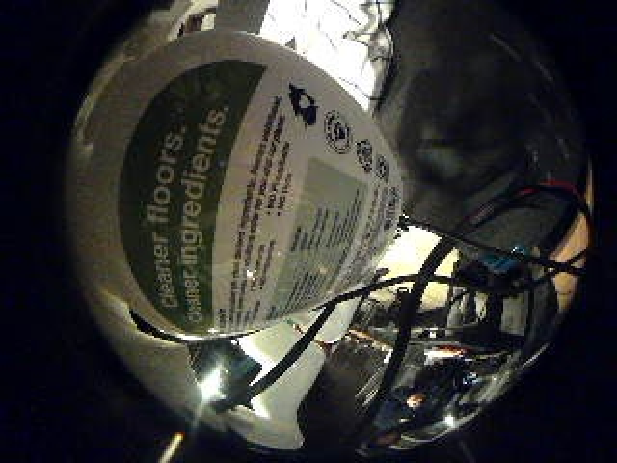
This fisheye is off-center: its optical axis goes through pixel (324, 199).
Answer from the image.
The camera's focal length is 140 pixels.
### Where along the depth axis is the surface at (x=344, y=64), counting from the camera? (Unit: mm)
The camera is 138 millimetres from the surface at (x=344, y=64).

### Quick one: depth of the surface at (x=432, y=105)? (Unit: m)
Roughly 0.135 metres from the viewpoint.

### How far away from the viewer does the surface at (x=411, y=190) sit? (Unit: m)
The depth is 0.212 metres.

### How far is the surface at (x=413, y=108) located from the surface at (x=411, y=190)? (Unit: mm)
~121 millimetres

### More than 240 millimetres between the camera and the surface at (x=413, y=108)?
no

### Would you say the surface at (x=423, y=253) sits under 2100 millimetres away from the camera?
yes

